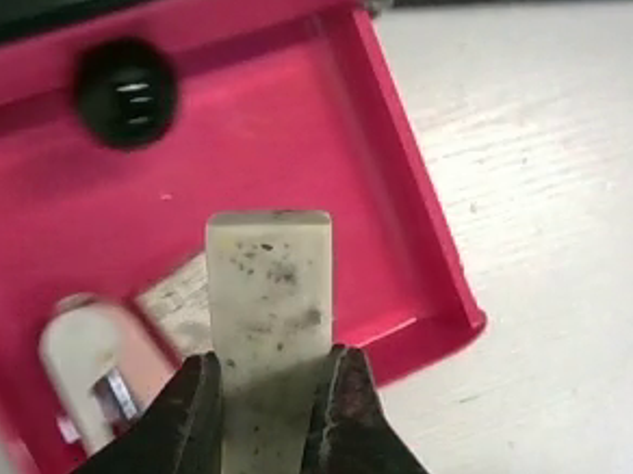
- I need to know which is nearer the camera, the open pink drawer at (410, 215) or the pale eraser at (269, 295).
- Pretty sure it's the pale eraser.
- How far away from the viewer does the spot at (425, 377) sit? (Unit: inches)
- That's 15.4 inches.
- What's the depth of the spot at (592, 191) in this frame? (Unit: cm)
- Roughly 40.9 centimeters from the viewpoint.
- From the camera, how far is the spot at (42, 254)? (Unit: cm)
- 29.5 centimeters from the camera.
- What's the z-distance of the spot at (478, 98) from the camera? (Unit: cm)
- 40.0 centimeters from the camera.
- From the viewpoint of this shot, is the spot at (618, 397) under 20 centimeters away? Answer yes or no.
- No.
